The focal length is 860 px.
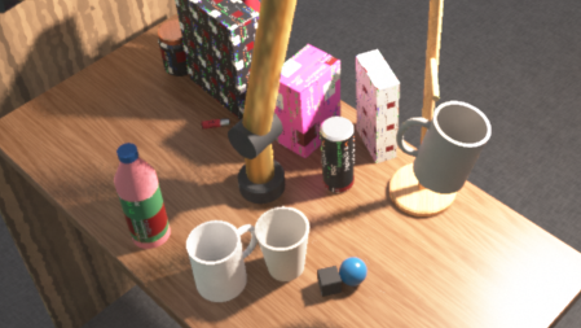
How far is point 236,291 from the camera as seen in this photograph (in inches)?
51.31

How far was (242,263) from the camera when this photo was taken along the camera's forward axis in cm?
128.9

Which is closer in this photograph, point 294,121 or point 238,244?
point 238,244

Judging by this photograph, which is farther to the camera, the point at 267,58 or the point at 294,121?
the point at 294,121

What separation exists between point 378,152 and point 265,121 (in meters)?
0.249

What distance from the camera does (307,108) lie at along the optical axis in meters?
1.415

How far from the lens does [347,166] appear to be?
4.556ft

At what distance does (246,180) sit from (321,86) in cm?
20.0

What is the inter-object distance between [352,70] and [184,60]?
128.8cm

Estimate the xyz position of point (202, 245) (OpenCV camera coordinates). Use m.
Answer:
(-0.133, 0.123, 1.313)

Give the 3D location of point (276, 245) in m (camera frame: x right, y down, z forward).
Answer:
(-0.022, 0.127, 1.343)

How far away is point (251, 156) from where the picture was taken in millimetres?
1343

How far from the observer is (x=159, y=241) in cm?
138.0

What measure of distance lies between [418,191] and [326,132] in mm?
192

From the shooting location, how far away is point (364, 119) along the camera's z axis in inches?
57.69

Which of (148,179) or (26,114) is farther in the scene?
(26,114)

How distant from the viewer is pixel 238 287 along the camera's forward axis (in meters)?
1.303
